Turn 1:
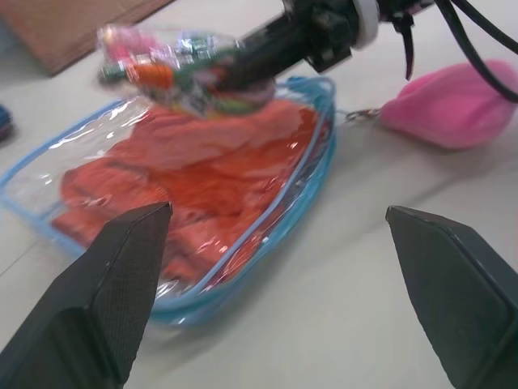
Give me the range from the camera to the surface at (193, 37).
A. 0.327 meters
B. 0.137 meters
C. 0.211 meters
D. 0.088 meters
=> C. 0.211 meters
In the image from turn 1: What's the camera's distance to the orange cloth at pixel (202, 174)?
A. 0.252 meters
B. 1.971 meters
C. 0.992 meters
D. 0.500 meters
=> A. 0.252 meters
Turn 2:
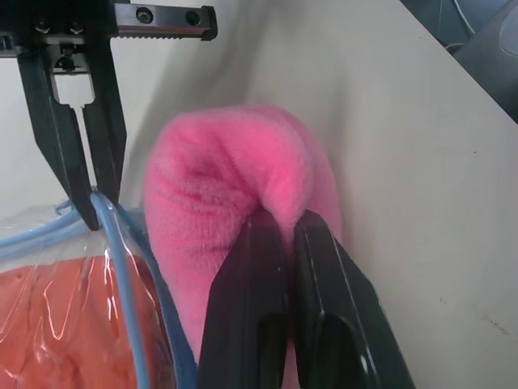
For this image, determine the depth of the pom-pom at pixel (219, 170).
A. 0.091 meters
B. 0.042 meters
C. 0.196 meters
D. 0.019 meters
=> A. 0.091 meters
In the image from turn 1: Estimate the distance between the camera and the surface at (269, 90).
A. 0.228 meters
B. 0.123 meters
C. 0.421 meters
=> A. 0.228 meters
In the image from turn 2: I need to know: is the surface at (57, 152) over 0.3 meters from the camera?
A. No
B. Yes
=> A. No
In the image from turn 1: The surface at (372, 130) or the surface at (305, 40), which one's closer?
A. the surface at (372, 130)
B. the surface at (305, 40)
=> B. the surface at (305, 40)
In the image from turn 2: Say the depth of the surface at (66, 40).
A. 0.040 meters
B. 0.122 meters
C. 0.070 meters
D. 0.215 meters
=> B. 0.122 meters
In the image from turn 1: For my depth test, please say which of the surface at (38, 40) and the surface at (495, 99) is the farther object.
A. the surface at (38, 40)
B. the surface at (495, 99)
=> A. the surface at (38, 40)
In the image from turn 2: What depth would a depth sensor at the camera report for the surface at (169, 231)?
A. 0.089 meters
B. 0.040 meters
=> A. 0.089 meters
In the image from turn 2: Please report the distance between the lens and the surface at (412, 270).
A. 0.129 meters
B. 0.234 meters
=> A. 0.129 meters
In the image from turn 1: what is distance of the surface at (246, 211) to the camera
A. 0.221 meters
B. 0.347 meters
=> A. 0.221 meters
